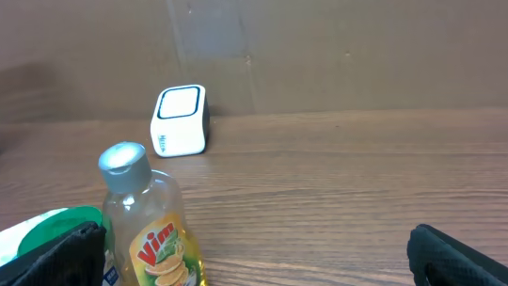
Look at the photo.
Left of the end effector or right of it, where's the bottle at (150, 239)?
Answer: Left.
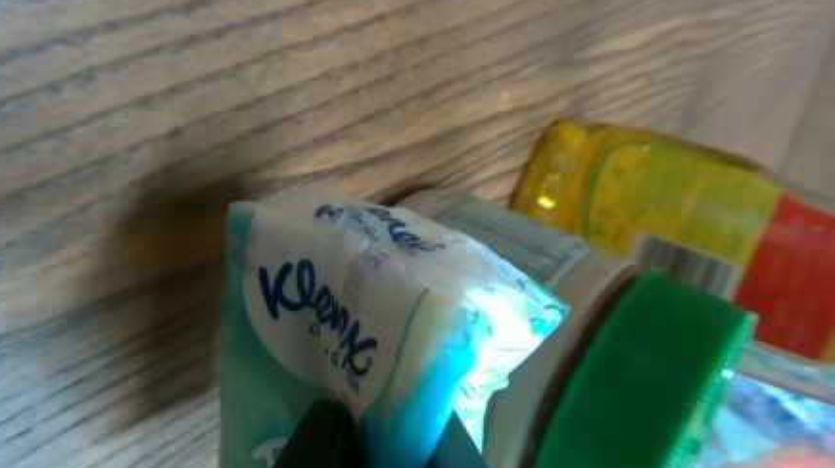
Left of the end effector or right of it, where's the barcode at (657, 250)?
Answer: Right.
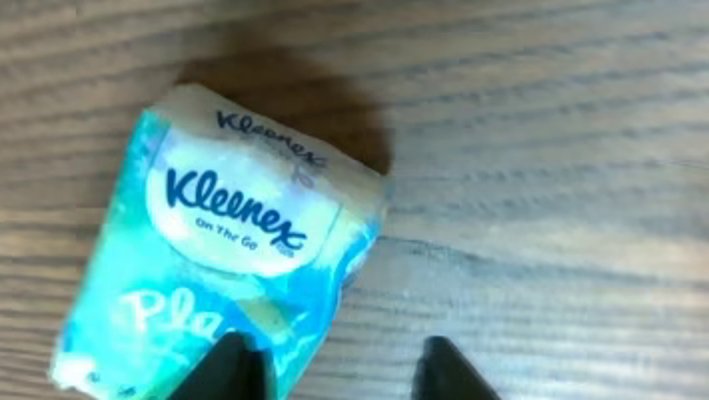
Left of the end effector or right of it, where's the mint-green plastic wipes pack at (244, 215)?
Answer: Left.
